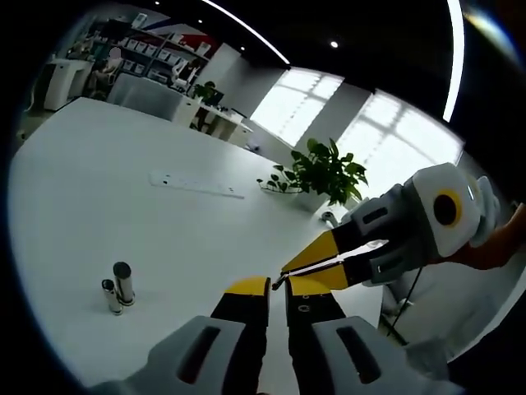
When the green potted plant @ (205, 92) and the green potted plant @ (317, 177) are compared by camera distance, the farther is the green potted plant @ (205, 92).
